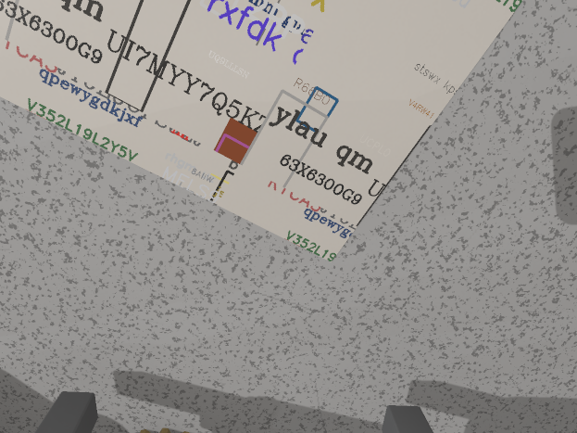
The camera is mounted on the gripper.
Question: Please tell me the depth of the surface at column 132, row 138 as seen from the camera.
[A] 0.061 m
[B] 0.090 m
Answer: B

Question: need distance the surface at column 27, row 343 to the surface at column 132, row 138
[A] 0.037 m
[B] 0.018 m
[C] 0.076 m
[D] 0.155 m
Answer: C

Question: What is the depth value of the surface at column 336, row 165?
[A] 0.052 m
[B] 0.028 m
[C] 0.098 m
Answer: C

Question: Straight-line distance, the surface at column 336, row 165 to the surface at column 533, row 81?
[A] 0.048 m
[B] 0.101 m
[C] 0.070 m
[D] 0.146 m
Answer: A

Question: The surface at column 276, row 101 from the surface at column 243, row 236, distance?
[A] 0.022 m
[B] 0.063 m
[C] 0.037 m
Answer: C

